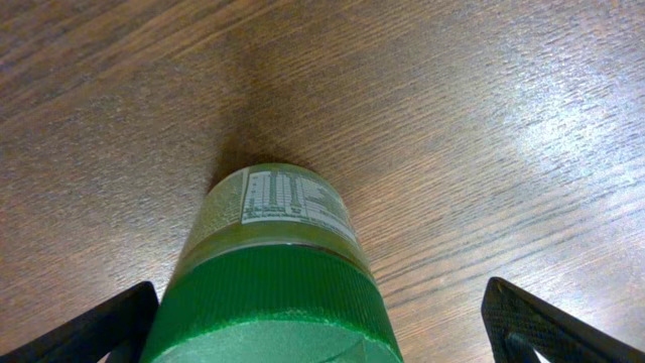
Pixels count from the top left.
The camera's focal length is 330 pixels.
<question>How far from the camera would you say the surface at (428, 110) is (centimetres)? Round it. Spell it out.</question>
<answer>Fourteen centimetres</answer>
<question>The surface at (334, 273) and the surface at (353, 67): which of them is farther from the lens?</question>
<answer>The surface at (353, 67)</answer>
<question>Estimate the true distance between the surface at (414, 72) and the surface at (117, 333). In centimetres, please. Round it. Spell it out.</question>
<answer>Thirteen centimetres</answer>
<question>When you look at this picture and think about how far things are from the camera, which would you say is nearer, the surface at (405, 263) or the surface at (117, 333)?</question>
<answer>The surface at (117, 333)</answer>
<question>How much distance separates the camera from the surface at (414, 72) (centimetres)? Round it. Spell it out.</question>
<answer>Thirteen centimetres</answer>
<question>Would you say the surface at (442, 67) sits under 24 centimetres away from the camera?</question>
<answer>Yes</answer>
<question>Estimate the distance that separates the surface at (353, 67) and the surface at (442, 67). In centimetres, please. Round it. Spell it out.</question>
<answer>Four centimetres</answer>
